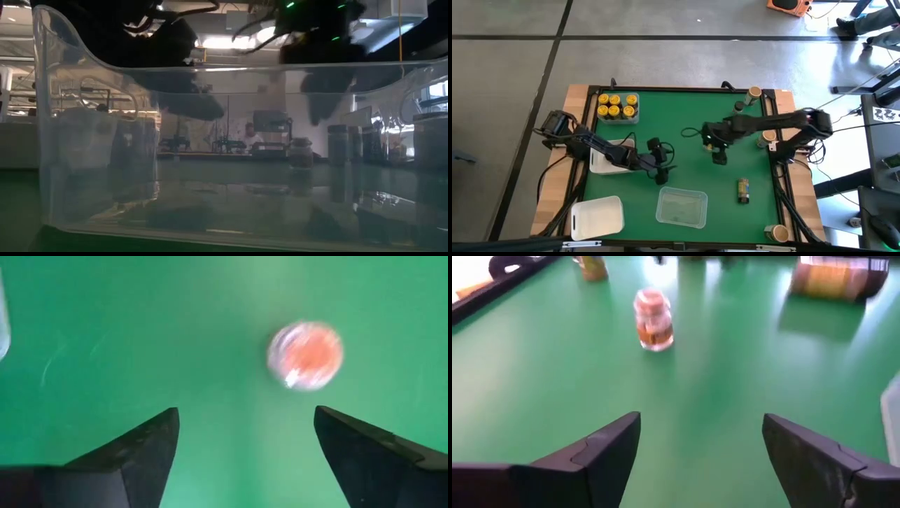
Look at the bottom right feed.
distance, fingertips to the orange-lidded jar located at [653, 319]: 15.7 cm
